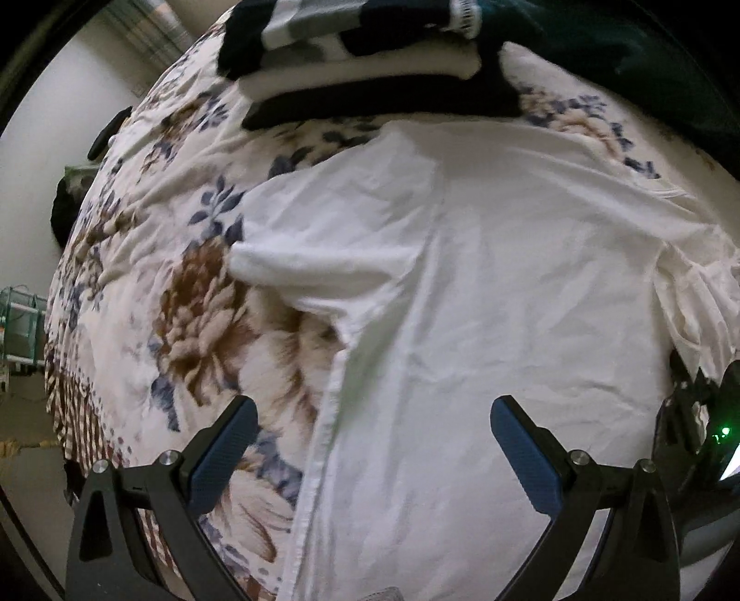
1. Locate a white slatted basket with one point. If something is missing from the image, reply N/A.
N/A
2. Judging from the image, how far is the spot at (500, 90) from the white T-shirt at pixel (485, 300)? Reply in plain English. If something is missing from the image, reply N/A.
approx 21.4 cm
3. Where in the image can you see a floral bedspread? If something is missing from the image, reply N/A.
(152, 260)
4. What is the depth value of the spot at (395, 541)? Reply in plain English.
I'd say 15.6 cm.
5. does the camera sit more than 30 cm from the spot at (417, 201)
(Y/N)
N.
